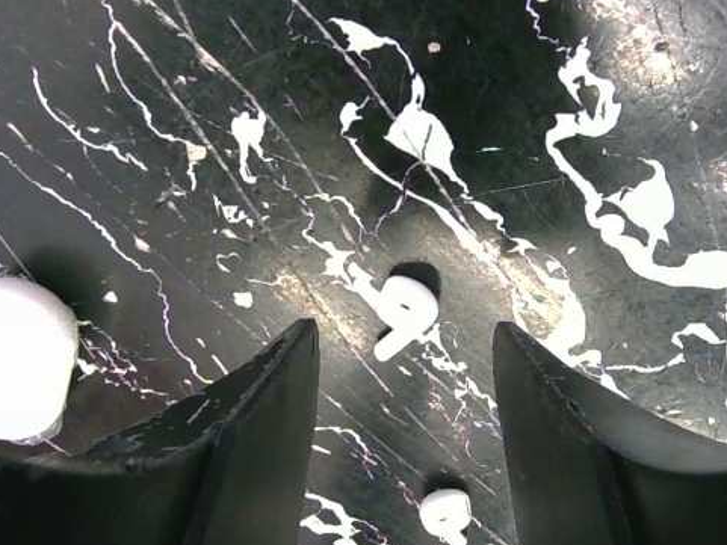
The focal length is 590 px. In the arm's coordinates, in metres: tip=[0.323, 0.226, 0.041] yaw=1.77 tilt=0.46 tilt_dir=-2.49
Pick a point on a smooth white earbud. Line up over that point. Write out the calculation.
Smooth white earbud: at (445, 509)
Going straight down, the gripper lands at: (423, 284)
Error right in the picture ≈ 0.007 m
Error up in the picture ≈ -0.089 m
Picture right, in the arm's axes = (cos(yaw), sin(yaw)) = (cos(1.77), sin(1.77)) = (-0.198, 0.980)
Picture up, in the arm's axes = (-sin(yaw), cos(yaw)) = (-0.980, -0.198)
Move = error right × picture right + error up × picture up = 0.007 × (-0.198, 0.980) + (-0.089) × (-0.980, -0.198) = (0.086, 0.024) m
Target = tip + move = (0.323, 0.226) + (0.086, 0.024) = (0.409, 0.250) m
Length of the move = √(0.086² + 0.024²) = 0.089 m
Lined up before moving (within 0.02 m)? 0.089 ≥ 0.02, so no
